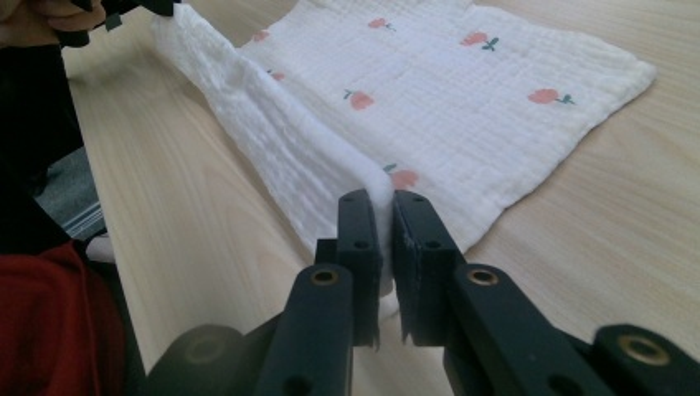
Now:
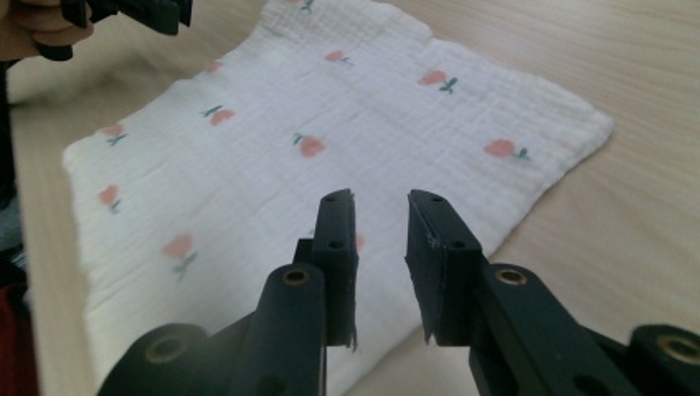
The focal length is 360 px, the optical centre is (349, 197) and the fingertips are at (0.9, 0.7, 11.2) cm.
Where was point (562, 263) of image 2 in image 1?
[607, 190]
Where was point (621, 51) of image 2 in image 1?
[663, 8]
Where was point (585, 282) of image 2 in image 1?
[630, 206]
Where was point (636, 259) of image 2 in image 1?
[680, 186]
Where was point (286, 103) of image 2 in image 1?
[333, 65]
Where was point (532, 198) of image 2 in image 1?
[577, 137]
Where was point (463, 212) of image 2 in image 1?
[509, 151]
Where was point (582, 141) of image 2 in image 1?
[625, 86]
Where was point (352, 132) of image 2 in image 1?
[399, 88]
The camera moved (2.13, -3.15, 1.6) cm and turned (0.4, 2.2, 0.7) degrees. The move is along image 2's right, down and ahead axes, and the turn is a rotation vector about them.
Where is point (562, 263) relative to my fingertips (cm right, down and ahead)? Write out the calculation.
In image 1: (607, 190)
Lens distortion: small
Corrected for the turn = (607, 190) rotated by (-0.4, -2.2, -0.7) degrees = (587, 190)
Disparity in y = 190 − 263 = -73 px
Pixels from centre = 190 − 197 = -7 px
Depth = (focal length × move down − pixels from centre × move ahead) / disparity = (360 × (-3.15) − (-7) × 1.6) / (-73) = (-1134 − (-11.2)) / (-73) = -1122.8 / (-73) = 15.4 cm
Right of the camera = (x − centre x) × depth / focal length = (562 − 349) × 15.4 / 360 = 9.1 cm
Down from the camera = (y − centre y) × depth / focal length = (263 − 197) × 15.4 / 360 = 2.8 cm
From the fingertips = (right, down, depth) − fingertips = (9.1, 2.8, 15.4) − (0.9, 0.7, 11.2) = (8.2, 2.1, 4.2) cm
If I closed now, would that point be between the fingertips? no
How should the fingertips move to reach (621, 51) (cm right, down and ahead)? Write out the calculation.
In image 1: (663, 8)
Lens distortion: small
Corrected for the turn = (663, 8) rotated by (-0.4, -2.2, -0.7) degrees = (636, 13)
Disparity in y = 13 − 51 = -38 px
Pixels from centre = 13 − 197 = -184 px
Depth = (focal length × move down − pixels from centre × move ahead) / disparity = (360 × (-3.15) − (-184) × 1.6) / (-38) = (-1134 − (-294.4)) / (-38) = -839.6 / (-38) = 22.1 cm
Right of the camera ≈ 16.9 cm
Down from the camera ≈ -9.0 cm
From the fingertips = (right, down, depth) − fingertips = (16.9, -9.0, 22.1) − (0.9, 0.7, 11.2) = (16.0, -9.7, 10.9) cm
If I closed now, would that point be between the fingertips? no
